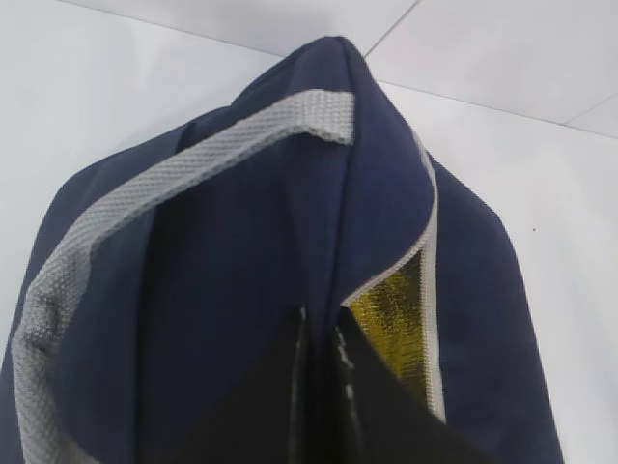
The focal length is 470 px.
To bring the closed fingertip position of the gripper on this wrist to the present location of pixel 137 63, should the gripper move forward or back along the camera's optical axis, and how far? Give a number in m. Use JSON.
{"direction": "forward", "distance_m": 0.276}

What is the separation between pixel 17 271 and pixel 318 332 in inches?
10.30

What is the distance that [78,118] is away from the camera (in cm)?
35.1

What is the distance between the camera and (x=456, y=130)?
0.594m

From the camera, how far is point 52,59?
0.358 m

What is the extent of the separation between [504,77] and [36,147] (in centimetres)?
49.8

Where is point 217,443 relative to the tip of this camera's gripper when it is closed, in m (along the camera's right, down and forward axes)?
(-0.015, -0.005, -0.055)

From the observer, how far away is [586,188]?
710 millimetres

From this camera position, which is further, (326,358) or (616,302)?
(616,302)

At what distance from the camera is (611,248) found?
685 mm

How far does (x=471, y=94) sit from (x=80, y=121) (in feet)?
1.476

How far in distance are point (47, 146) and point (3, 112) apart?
0.035 metres

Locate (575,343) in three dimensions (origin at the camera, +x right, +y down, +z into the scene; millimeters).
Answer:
(313, 149, 562)

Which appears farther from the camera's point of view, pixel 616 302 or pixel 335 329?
pixel 616 302

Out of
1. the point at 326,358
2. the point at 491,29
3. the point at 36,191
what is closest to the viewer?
the point at 326,358

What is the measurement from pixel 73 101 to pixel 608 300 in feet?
2.172

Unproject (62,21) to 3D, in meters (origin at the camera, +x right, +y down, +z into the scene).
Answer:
(-0.192, -0.152, 0.374)

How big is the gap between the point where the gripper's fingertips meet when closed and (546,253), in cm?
56.0

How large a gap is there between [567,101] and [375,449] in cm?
70.1

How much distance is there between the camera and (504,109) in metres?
0.642

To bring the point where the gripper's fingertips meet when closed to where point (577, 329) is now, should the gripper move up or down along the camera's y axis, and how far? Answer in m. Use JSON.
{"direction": "down", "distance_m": 0.099}

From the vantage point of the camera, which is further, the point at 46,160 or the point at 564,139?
the point at 564,139

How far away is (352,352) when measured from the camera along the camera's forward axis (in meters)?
0.092

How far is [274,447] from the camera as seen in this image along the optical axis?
2.50 inches

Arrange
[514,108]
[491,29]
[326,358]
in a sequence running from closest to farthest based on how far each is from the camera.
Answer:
1. [326,358]
2. [491,29]
3. [514,108]

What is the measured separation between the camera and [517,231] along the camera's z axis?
584mm

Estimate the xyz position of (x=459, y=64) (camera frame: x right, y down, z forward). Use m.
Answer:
(0.166, -0.169, 0.530)
